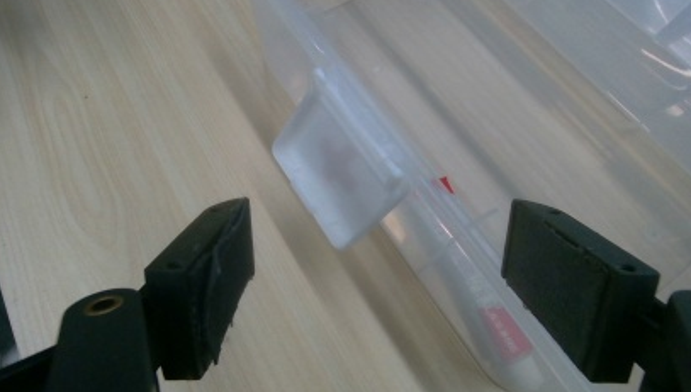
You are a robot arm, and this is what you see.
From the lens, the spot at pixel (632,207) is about 250 millimetres away.
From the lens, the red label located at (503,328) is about 197 millimetres away.
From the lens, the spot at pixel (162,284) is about 65 millimetres away.
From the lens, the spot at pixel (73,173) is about 245 millimetres away.
